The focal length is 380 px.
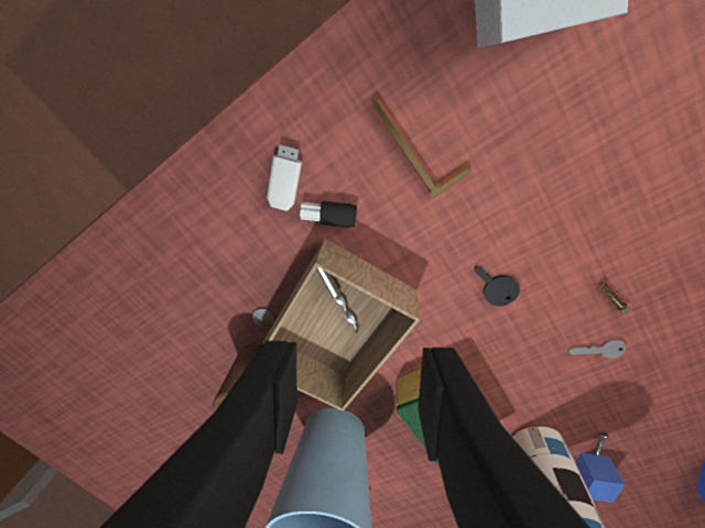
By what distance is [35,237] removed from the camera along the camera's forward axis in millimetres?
1312

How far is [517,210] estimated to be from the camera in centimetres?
28.2

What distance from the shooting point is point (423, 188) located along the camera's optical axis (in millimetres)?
280

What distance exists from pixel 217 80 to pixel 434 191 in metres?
0.98

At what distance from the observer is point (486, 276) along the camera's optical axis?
0.30 meters

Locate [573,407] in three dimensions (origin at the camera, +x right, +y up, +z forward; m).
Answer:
(0.212, -0.138, 0.365)

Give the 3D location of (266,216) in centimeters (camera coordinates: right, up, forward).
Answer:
(-6.8, 3.8, 30.1)

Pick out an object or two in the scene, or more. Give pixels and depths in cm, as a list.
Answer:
- hex key (413,155): 26.3 cm
- coin (263,317): 34.5 cm
- plug (329,213): 28.3 cm
- bolt (615,298): 30.1 cm
- tray (332,337): 34.7 cm

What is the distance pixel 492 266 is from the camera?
0.30 meters

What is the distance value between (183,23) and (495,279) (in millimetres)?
1071

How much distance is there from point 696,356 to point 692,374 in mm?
20

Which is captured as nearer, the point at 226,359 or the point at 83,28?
the point at 226,359

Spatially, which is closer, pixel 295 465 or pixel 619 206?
pixel 619 206

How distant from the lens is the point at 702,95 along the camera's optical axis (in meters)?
0.24

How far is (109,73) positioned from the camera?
3.430 ft

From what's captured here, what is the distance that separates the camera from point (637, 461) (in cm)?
39.2

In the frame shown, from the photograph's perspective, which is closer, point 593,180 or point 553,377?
point 593,180

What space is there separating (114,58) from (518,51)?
1169 mm
